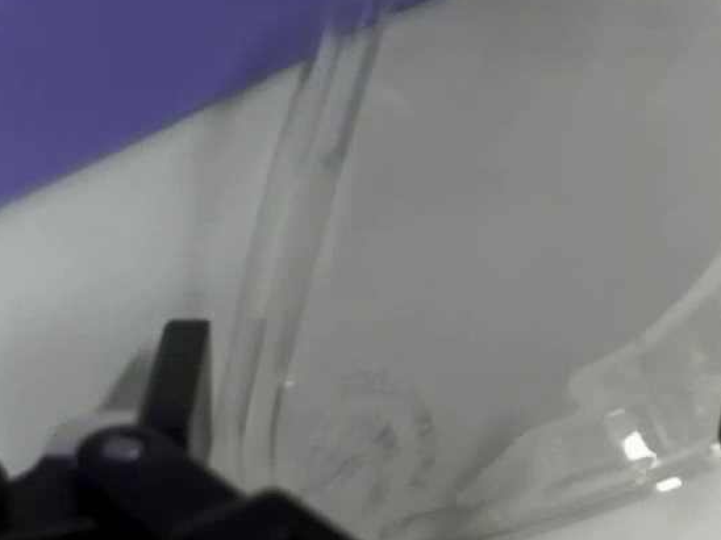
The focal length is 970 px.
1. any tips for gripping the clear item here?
Grip it gently by a rim or edge, since thin plastic can flex or crack if squeezed hard.
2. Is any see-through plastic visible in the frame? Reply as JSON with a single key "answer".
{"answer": "yes"}
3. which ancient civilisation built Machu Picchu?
The Inca
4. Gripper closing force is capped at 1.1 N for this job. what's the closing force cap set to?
1.1 N
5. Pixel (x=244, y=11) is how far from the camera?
15.9 centimetres.
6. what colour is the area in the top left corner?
Purple-blue
